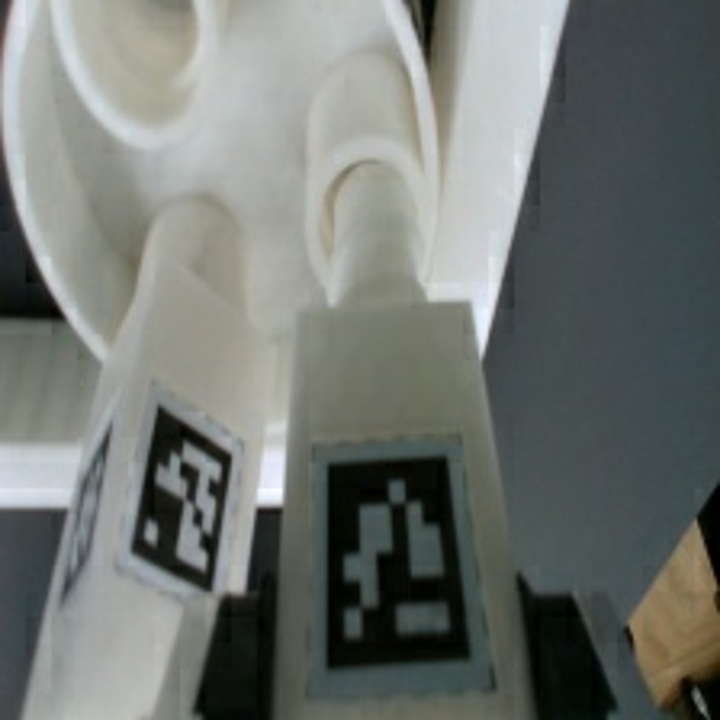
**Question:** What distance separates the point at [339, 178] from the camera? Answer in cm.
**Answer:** 13.1 centimetres

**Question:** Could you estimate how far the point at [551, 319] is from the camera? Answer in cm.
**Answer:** 19.4 centimetres

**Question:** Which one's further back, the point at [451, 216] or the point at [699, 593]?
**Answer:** the point at [699, 593]

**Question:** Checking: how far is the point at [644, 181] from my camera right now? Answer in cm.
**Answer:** 16.7 centimetres

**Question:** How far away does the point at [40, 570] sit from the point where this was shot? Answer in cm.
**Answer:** 25.0 centimetres

